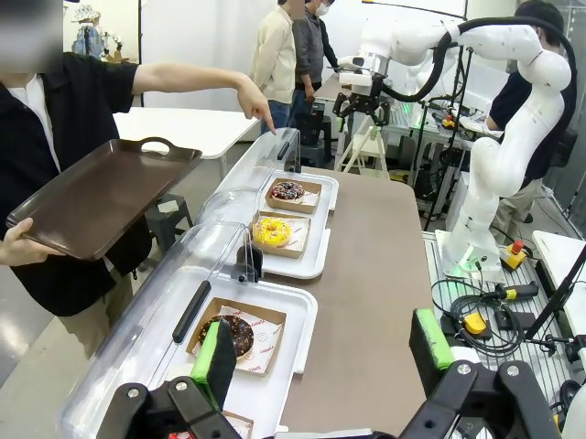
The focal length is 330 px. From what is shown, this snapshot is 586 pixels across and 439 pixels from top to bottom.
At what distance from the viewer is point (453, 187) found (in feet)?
8.439

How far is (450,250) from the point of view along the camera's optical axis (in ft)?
3.249

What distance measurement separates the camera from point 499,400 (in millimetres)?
79

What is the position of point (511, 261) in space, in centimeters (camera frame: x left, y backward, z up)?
(-74.4, -95.0, -12.5)

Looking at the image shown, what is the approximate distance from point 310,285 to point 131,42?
343.1 centimetres

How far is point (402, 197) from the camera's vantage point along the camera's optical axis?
3.326ft

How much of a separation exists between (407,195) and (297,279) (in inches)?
21.10

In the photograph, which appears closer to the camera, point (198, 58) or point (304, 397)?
point (304, 397)

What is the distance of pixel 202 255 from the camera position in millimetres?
491

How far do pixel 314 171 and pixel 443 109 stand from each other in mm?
2152

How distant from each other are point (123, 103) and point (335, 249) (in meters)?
0.621

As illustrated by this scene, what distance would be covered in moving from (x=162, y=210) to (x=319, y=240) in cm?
125.2

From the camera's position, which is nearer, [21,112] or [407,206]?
[21,112]

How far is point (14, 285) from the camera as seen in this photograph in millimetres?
1650

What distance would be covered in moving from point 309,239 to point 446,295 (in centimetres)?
45.0

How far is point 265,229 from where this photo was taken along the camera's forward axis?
30.63 inches

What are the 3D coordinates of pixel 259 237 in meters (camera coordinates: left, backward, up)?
(0.074, -0.756, -0.030)

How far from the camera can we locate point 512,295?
82.3 centimetres

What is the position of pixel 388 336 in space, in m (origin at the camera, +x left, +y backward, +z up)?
(-0.185, -0.592, -0.214)

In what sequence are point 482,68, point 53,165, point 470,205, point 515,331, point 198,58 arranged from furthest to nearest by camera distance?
point 198,58, point 482,68, point 470,205, point 515,331, point 53,165

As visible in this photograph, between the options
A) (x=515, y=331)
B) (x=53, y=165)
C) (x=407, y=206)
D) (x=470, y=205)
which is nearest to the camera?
(x=53, y=165)

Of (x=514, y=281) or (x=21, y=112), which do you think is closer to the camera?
(x=21, y=112)

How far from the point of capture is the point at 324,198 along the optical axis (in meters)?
0.952
